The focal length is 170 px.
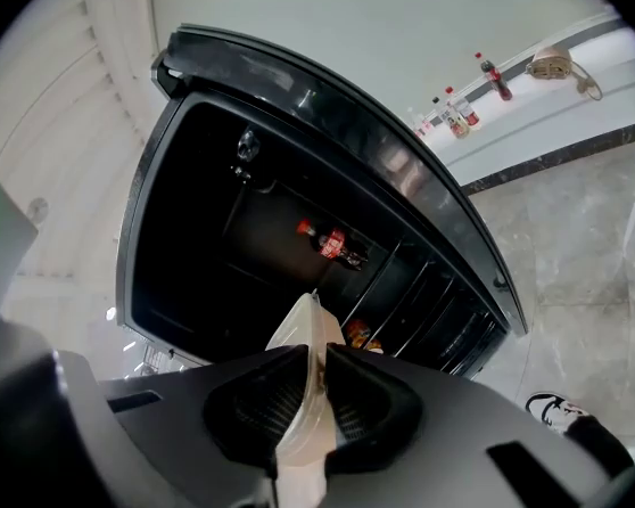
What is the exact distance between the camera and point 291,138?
0.522 ft

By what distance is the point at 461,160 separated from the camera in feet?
2.75

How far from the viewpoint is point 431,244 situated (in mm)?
229

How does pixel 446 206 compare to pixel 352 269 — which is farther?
pixel 352 269

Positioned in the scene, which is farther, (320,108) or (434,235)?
(434,235)

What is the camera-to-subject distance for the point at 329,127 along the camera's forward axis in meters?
0.13

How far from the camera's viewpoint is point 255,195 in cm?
47.6

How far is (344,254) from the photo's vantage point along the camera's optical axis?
0.36 metres

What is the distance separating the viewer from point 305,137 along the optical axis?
0.16m

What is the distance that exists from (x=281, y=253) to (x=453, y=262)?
44.8 cm

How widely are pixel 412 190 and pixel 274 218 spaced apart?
1.357ft

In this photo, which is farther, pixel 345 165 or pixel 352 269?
pixel 352 269

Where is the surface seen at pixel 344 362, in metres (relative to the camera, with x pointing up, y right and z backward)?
(-0.061, 0.015, -0.087)

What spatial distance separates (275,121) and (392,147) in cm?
11.7

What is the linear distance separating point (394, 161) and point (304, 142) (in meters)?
0.09

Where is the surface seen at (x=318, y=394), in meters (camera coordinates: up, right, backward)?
(-0.094, 0.001, -0.096)

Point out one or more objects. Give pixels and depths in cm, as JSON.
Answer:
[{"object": "red-labelled cola bottle", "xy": [335, 243], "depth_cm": 34.6}]

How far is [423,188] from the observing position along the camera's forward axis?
0.508 feet
